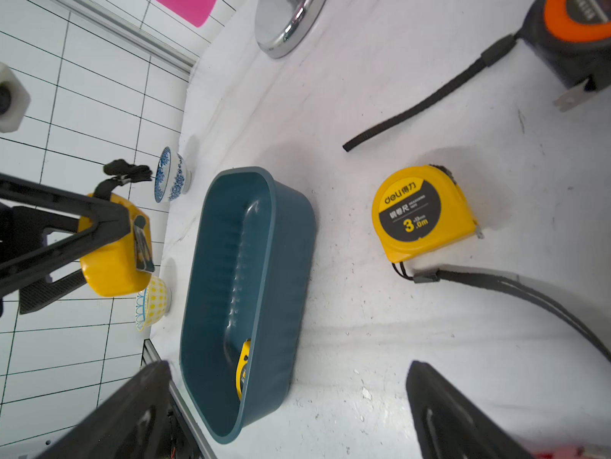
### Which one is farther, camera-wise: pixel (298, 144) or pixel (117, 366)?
pixel (117, 366)

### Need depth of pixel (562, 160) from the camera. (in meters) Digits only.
0.145

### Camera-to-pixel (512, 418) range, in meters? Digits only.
0.145

